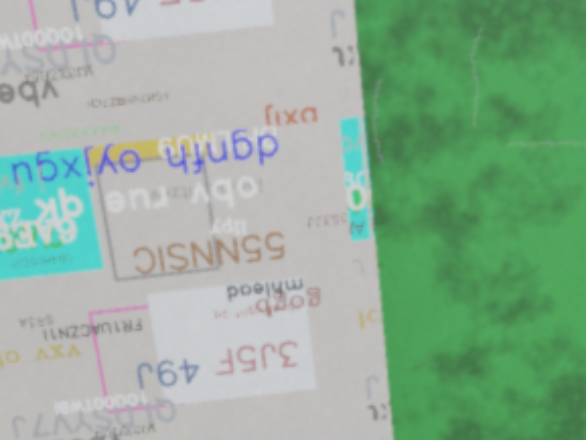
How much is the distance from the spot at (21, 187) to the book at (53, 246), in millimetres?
13 mm
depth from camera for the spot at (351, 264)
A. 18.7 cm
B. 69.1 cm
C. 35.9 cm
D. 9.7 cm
A
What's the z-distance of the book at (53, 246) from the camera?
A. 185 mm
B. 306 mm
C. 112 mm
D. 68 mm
A
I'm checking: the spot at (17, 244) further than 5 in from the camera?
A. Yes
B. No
A
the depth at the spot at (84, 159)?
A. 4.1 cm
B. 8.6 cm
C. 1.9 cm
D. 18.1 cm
D
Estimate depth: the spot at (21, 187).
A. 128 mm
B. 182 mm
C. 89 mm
B
